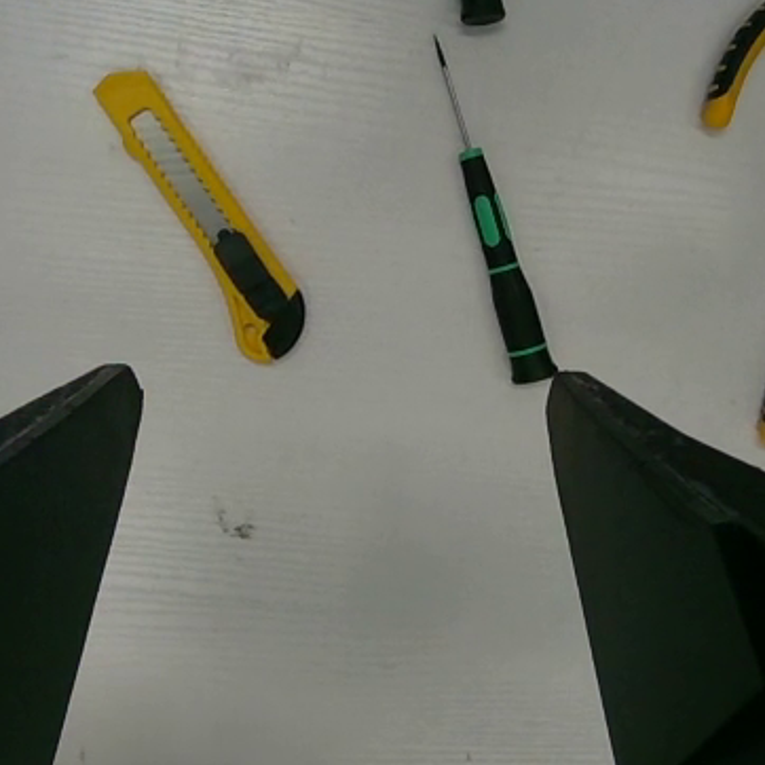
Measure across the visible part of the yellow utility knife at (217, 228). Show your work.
Physical size ~ 12.7 cm
Endpoints: (127, 72), (289, 351)
Size in pixels = sqrt((289 - 127)**2 + (351 - 72)**2) = 323 px
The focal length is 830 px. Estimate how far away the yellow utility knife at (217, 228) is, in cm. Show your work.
Depth = focal length * physical size / size in pixels = 830 * 12.7 / 323 = 32.6 cm
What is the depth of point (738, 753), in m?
0.08
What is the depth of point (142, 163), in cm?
32.4
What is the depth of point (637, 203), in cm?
34.8
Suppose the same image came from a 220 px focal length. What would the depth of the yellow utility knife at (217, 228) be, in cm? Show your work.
Depth = focal length * physical size / size in pixels = 220 * 12.7 / 323 = 8.7 cm
